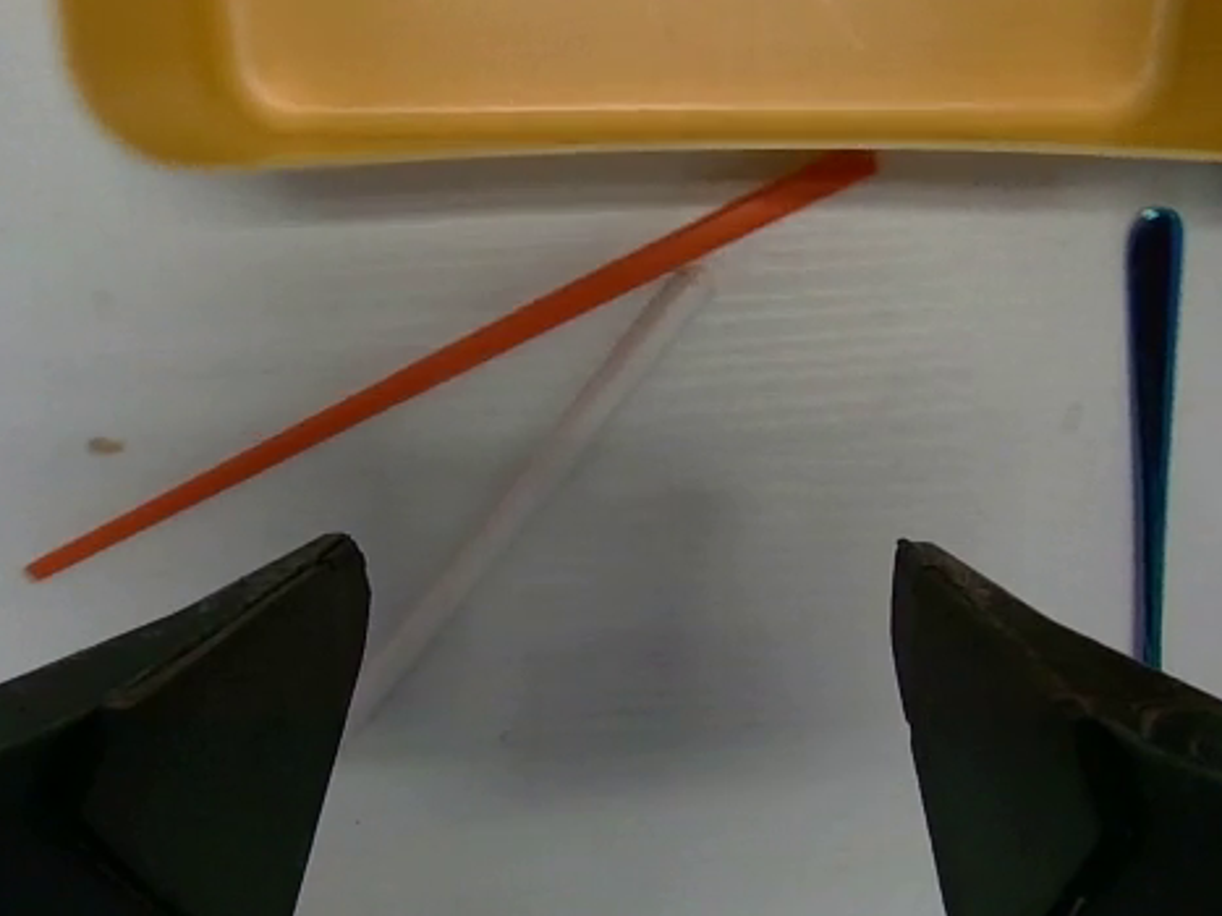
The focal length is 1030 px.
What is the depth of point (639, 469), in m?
0.215
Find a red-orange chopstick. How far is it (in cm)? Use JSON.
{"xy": [828, 174], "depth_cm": 19.7}
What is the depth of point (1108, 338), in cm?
21.4
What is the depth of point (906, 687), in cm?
13.8
